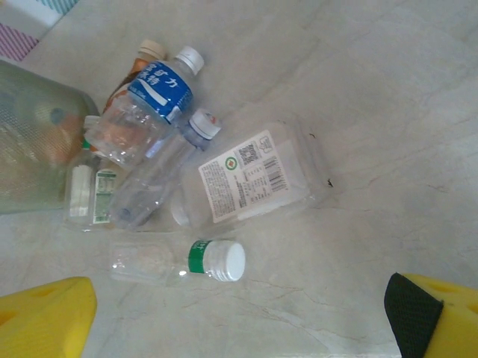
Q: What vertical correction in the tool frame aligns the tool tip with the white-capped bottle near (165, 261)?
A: down: 14.0 cm
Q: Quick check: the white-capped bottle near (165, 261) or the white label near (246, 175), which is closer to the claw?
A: white label
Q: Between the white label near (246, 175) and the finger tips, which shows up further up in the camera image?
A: the white label near (246, 175)
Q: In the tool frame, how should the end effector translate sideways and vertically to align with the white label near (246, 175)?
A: right: 0.8 cm and down: 4.2 cm
